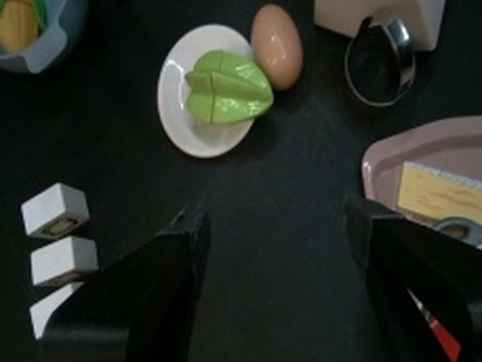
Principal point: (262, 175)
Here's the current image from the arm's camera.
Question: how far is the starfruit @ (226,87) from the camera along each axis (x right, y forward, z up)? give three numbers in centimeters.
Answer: (-2.9, 26.4, 5.3)

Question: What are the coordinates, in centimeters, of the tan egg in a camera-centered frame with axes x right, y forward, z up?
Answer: (1.1, 26.7, 7.7)

